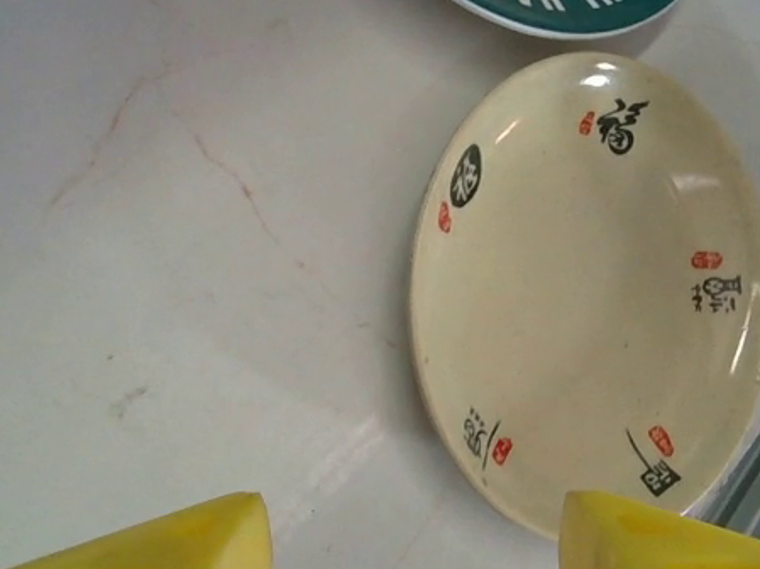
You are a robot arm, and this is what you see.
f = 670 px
**Question:** How far ahead of your fingertips is the plate at (593, 263), counting only the way the gripper faces? Give it in cm.
**Answer:** 13.2

**Question:** Determine whether the plate at (593, 263) is positioned to the right of the gripper in the frame. Yes or no?
**Answer:** yes

